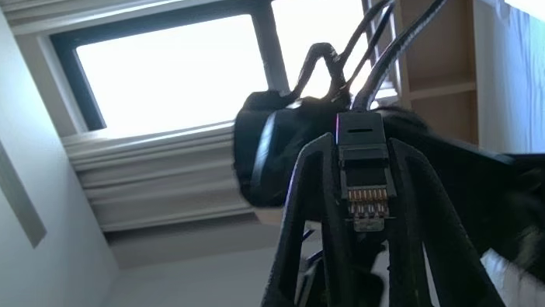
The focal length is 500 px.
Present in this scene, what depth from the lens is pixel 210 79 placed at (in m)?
2.854

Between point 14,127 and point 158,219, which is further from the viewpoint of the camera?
point 158,219

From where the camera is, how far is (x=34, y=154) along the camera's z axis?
2.704 m

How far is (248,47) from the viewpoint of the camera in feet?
9.066

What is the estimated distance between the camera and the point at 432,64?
8.265ft

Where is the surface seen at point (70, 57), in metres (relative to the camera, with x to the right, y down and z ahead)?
(-1.096, -0.521, 2.876)

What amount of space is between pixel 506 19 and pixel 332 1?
0.963 m

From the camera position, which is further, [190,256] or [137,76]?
[190,256]

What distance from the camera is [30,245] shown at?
2.560 meters

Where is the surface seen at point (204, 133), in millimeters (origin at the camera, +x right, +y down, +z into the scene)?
(-375, -115, 2876)

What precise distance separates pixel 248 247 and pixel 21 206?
1.295 meters

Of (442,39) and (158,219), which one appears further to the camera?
(158,219)

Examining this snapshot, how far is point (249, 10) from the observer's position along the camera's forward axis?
105.71 inches

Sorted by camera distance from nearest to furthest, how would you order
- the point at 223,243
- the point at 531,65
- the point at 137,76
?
the point at 531,65 → the point at 137,76 → the point at 223,243

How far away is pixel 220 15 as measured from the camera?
2.712 m

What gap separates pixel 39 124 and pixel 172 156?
0.698 m

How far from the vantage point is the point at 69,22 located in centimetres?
266.4

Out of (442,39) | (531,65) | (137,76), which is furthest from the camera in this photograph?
(137,76)

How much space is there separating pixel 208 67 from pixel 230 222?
96.6cm

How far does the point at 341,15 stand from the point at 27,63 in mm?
1674

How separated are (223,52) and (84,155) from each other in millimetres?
1006

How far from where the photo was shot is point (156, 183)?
10.053ft

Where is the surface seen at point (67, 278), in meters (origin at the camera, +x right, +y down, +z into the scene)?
(-1.087, 0.667, 2.780)
